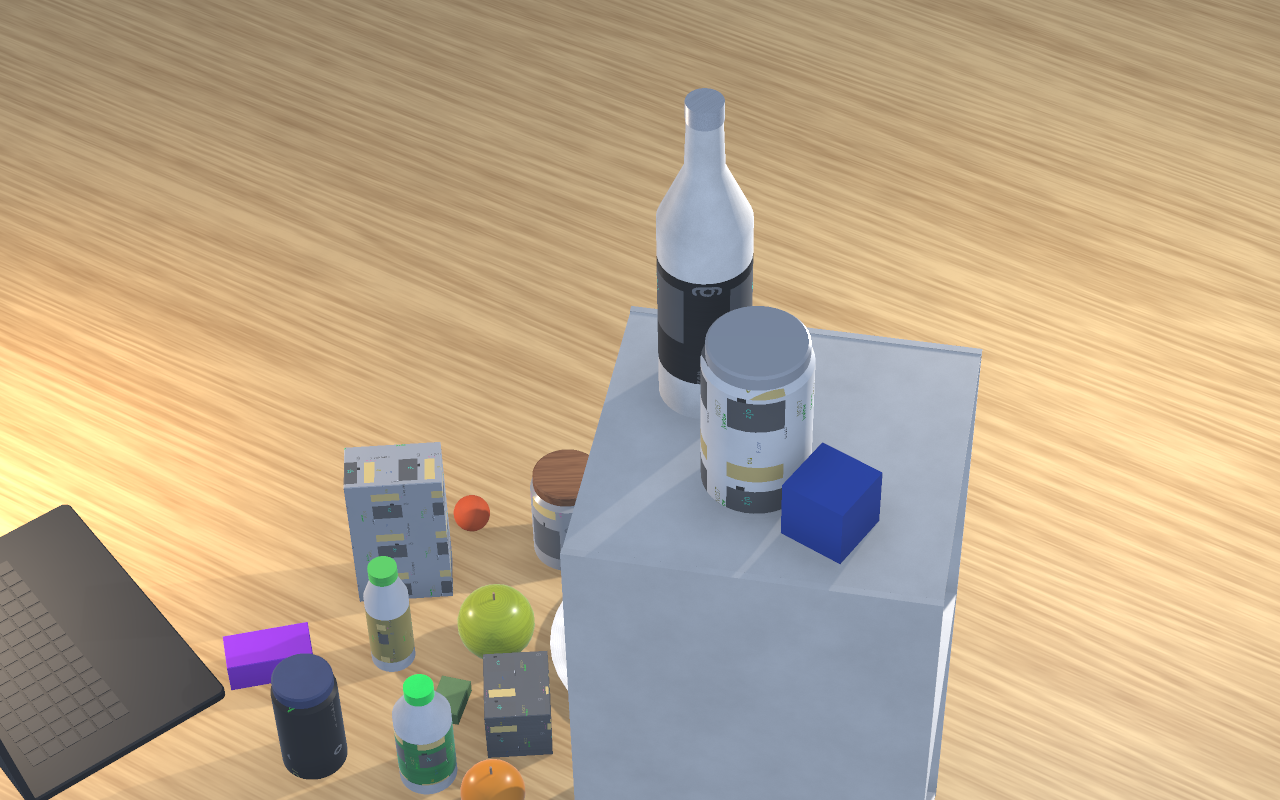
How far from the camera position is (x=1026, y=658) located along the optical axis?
2.772 meters

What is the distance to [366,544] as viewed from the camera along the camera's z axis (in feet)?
9.110

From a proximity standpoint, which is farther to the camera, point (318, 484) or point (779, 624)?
point (318, 484)

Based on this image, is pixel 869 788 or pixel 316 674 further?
pixel 316 674

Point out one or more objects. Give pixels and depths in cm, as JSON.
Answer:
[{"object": "ball", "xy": [471, 513], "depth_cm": 288.2}, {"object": "jar", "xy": [308, 716], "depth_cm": 259.9}]

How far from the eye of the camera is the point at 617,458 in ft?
7.001

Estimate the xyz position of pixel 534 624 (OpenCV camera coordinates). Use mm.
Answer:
(-110, 234, 2769)

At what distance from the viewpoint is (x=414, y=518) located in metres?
2.753

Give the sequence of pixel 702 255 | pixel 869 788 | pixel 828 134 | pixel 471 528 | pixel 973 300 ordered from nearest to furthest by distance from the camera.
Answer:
pixel 702 255, pixel 869 788, pixel 471 528, pixel 973 300, pixel 828 134

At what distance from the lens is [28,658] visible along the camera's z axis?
2.779 metres

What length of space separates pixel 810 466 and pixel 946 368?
0.209 meters

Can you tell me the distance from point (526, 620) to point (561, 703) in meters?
0.093

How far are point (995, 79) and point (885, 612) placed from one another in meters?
1.545

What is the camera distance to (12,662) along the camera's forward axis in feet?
9.107

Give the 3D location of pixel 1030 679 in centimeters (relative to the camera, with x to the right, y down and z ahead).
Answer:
(40.5, 29.0, 275.3)

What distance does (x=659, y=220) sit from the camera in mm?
2048

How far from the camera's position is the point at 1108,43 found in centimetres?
349.2

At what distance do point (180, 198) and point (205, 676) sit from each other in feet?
2.551
